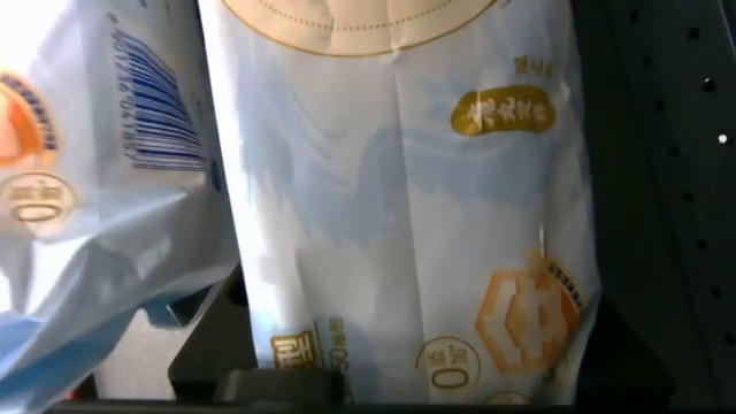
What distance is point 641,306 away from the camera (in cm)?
18.2

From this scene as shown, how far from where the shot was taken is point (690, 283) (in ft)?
0.576

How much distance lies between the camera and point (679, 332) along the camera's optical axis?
179 millimetres

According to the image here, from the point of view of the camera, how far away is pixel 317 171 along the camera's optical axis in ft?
0.219

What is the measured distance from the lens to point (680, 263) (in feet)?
0.584

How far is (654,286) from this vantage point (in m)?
0.180

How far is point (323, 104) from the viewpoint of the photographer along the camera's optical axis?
66 mm

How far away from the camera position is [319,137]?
66mm

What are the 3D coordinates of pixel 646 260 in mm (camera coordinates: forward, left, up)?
(181, -136, -26)

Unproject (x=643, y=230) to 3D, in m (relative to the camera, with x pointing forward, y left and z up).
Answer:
(0.183, -0.136, -0.011)

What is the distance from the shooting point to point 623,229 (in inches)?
7.24
